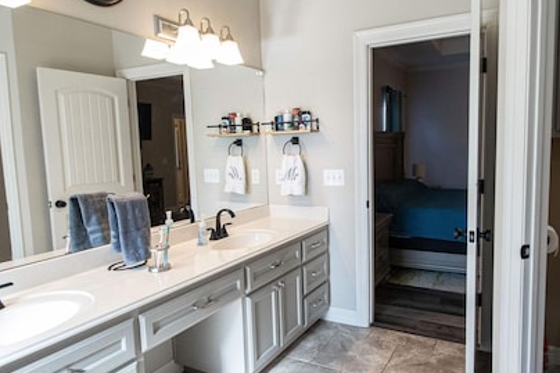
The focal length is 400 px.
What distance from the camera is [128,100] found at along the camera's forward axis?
2.19 metres

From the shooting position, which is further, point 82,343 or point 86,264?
point 86,264

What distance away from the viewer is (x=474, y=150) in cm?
167

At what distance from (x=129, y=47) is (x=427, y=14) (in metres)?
1.77

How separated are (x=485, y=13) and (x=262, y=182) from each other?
1867 millimetres

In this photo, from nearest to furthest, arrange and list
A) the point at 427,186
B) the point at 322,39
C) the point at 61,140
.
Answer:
1. the point at 61,140
2. the point at 322,39
3. the point at 427,186

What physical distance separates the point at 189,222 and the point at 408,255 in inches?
96.3

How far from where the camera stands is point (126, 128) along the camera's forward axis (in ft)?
7.14

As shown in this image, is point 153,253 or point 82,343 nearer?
point 82,343

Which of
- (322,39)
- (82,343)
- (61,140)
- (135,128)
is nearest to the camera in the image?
(82,343)

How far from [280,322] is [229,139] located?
1.29 metres

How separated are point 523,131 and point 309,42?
1.86m

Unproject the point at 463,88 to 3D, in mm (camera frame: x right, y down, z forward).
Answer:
(2533, -1350, 5256)

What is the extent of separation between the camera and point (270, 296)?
7.70 feet

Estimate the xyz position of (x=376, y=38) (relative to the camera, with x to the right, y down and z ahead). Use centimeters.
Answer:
(65, -98, 260)

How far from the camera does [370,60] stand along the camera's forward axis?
268 cm

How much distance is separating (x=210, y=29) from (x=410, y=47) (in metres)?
3.12

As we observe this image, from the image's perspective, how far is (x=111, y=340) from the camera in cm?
146

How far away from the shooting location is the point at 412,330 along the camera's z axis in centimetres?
280

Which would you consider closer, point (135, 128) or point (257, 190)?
point (135, 128)

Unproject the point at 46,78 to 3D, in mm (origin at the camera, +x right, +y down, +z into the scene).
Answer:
(-990, -464, 1835)

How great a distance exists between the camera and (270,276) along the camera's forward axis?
92.2 inches

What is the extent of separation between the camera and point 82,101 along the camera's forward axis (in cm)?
198
